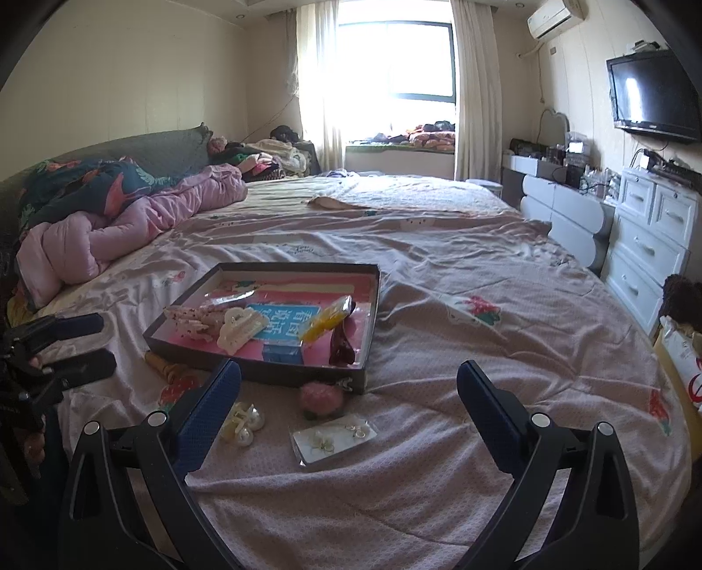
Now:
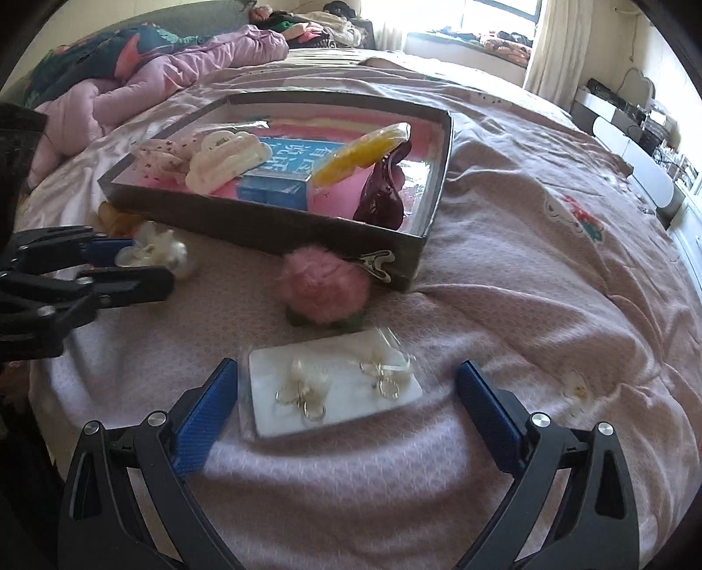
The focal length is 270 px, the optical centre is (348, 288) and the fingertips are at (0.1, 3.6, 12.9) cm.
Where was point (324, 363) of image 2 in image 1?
[329, 430]
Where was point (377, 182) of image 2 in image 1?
[337, 339]
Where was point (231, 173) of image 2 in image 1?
[247, 337]
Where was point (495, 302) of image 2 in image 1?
[411, 388]
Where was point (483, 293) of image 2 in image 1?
[404, 385]
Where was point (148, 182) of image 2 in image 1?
[186, 341]
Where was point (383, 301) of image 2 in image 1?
[351, 401]
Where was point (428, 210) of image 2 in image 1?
[366, 351]
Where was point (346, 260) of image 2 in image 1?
[329, 385]
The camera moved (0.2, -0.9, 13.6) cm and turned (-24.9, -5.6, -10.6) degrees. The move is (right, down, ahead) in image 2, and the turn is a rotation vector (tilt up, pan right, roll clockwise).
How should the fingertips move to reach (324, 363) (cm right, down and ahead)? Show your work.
In image 1: (329, 430)
Lens distortion: too large to triangulate
Estimated depth ≈ 10.0 cm
Right of the camera = (x - centre x) × depth / focal length = (324 - 348) × 10.0 / 270 = -0.9 cm
Down from the camera = (y - centre y) × depth / focal length = (363 - 288) × 10.0 / 270 = 2.8 cm
Offset = (right, down, depth) - fingertips = (-0.9, 2.8, 10.0) - (0.1, 3.6, 12.9) = (-1.0, -0.8, -2.9) cm
Would closing now pinch that exact spot? maybe
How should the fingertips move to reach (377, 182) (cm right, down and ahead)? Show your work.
In image 1: (337, 339)
Lens distortion: too large to triangulate
Estimated depth ≈ 14.8 cm
Right of the camera ≈ 1.7 cm
Down from the camera ≈ -6.2 cm
Offset = (right, down, depth) - fingertips = (1.7, -6.2, 14.8) - (0.1, 3.6, 12.9) = (1.6, -9.8, 1.9) cm
Would closing now pinch that exact spot? no
